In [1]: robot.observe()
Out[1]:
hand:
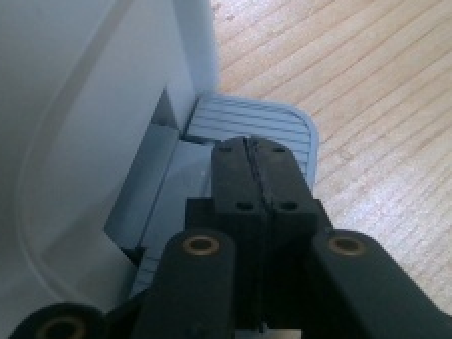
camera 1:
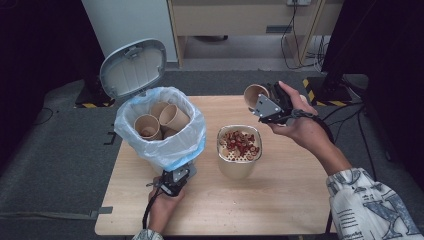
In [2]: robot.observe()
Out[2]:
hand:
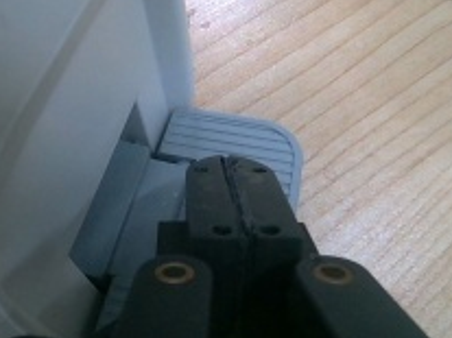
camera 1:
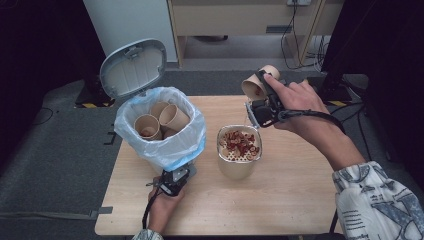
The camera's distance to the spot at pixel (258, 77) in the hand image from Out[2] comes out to 15.5 centimetres.
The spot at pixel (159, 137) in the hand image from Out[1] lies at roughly 12.7 centimetres from the camera.
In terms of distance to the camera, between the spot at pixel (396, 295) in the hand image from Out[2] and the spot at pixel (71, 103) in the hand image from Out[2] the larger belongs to the spot at pixel (396, 295) in the hand image from Out[2].
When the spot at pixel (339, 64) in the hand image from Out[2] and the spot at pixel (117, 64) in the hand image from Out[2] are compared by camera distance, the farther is the spot at pixel (339, 64) in the hand image from Out[2].
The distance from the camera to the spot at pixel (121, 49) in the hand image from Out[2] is 9.5 centimetres.
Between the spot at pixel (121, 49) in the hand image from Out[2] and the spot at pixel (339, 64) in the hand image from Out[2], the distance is 8.4 centimetres.
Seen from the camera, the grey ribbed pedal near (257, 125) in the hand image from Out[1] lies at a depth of 13.0 centimetres.
